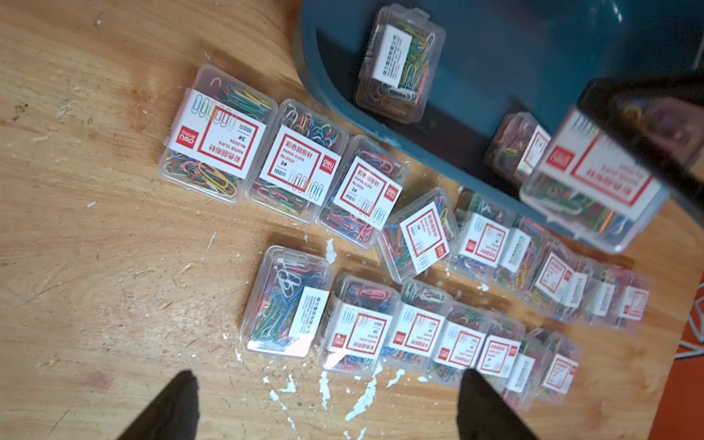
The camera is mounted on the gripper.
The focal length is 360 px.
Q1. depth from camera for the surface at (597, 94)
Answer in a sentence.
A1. From where the picture was taken, the surface at (597, 94) is about 18 centimetres away.

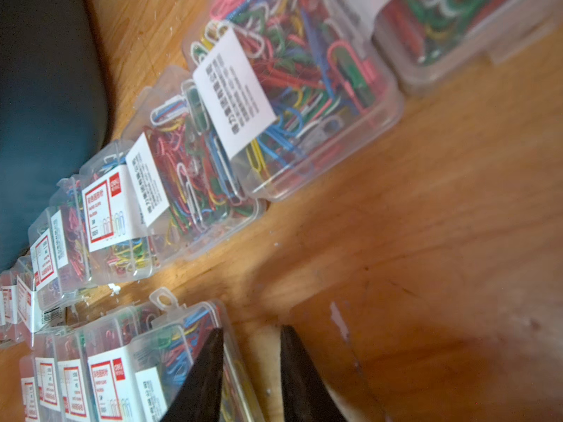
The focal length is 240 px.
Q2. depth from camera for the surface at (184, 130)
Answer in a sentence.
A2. From where the picture was taken, the surface at (184, 130) is about 9 centimetres away.

